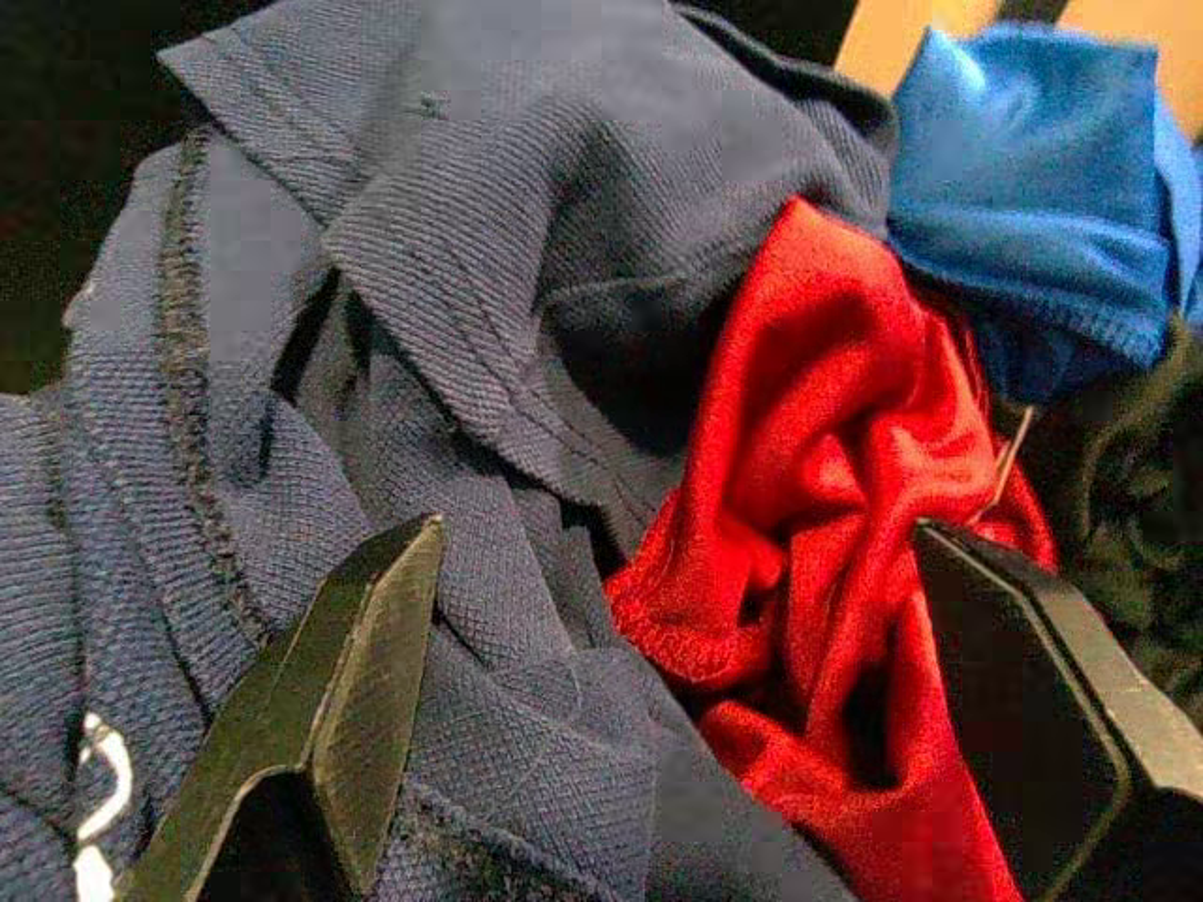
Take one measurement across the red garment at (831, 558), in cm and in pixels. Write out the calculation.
True span ≈ 9.7 cm
Opposite edges: (805, 829), (864, 234)
Apparent span = √((864 - 805)² + (829 - 234)²) = 598 px
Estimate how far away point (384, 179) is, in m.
0.110
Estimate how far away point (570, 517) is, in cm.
14.1
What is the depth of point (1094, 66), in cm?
15.1
